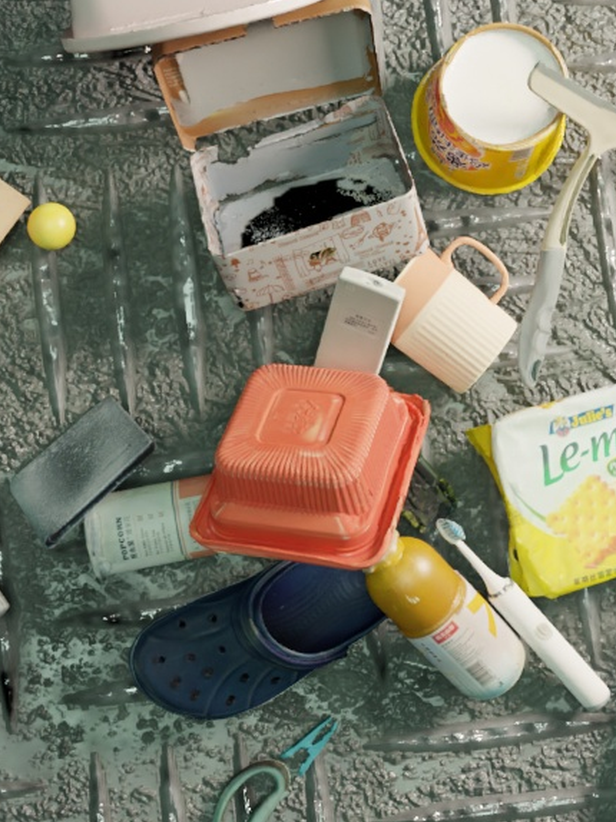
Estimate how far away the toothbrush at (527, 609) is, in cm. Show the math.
Opposite edges: (437, 520), (604, 706)
Physical size across the line of sight ≈ 20.8 cm
Size in pixels = sqrt((604 - 437)^2 + (706 - 520)^2) = 250 px
Focal length ≈ 1310 px
Distance from the camera = focal length * physical size / size in pixels = 1310 * 20.8 / 250 = 109.0 cm
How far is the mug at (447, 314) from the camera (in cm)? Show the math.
Opposite edges: (494, 252), (412, 360)
Physical size across the line of sight ≈ 11.5 cm
Size in pixels = sqrt((494 - 412)^2 + (360 - 252)^2) = 136 px
Distance from the camera = focal length * physical size / size in pixels = 1310 * 11.5 / 136 = 110.8 cm
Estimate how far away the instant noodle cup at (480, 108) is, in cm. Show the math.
Opposite edges: (494, 22), (494, 195)
Physical size across the line of sight ≈ 14.8 cm
Size in pixels = 195 - 22 = 173 px
Distance from the camera = focal length * physical size / size in pixels = 1310 * 14.8 / 173 = 112.1 cm
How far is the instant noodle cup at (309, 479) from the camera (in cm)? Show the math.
Opposite edges: (342, 369), (289, 561)
Physical size across the line of sight ≈ 15.9 cm
Size in pixels = sqrt((342 - 289)^2 + (561 - 369)^2) = 199 px
Distance from the camera = focal length * physical size / size in pixels = 1310 * 15.9 / 199 = 104.7 cm
